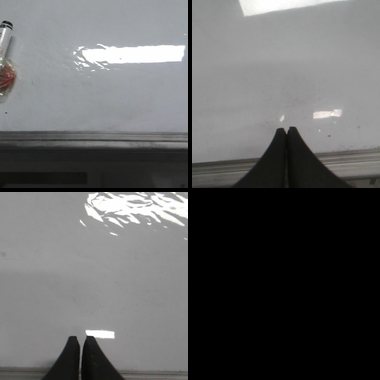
[request] What forward distance along the approach axis separates the fingertips from the blank board at (73,281)?
[1] 372mm
[2] 101mm
[3] 53mm
[4] 194mm
[reply] 3
[request] Estimate how far the blank board at (73,281) sits to the left or right of the gripper tips.
[reply] 5mm to the left
